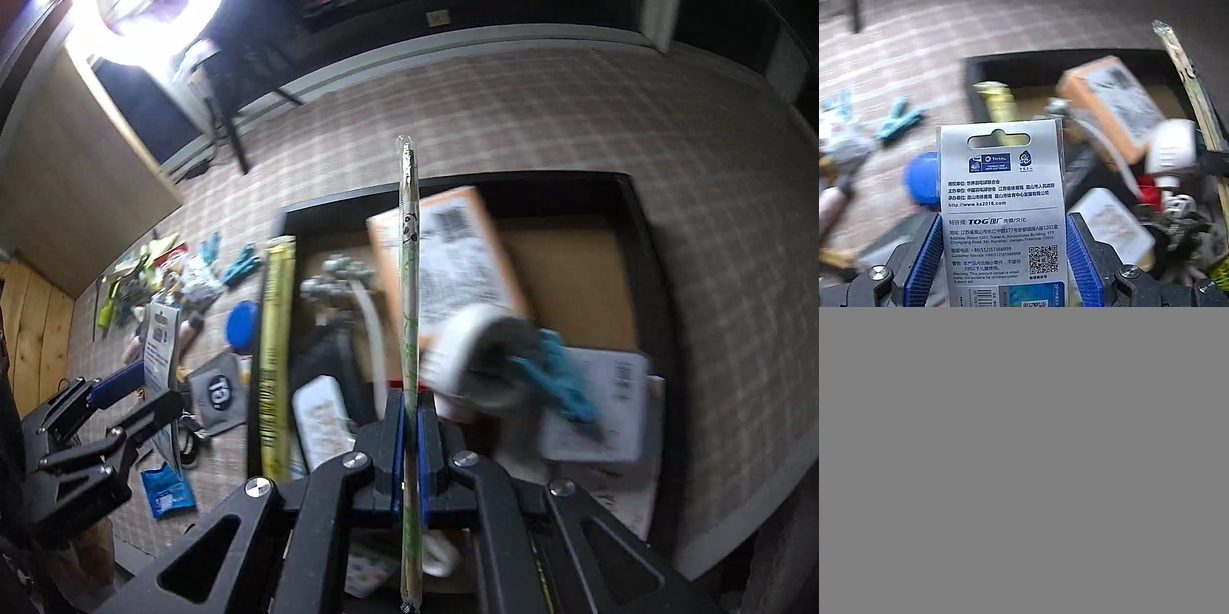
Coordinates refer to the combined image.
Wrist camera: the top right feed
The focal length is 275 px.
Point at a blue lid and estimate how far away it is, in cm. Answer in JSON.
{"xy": [922, 177], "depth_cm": 21.3}
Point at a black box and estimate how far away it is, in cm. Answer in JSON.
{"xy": [974, 85], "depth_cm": 22.7}
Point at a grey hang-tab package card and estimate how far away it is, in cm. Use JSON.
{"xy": [1003, 228], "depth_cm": 10.9}
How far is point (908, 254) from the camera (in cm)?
8.5
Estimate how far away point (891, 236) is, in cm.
19.4
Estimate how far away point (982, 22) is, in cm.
33.0
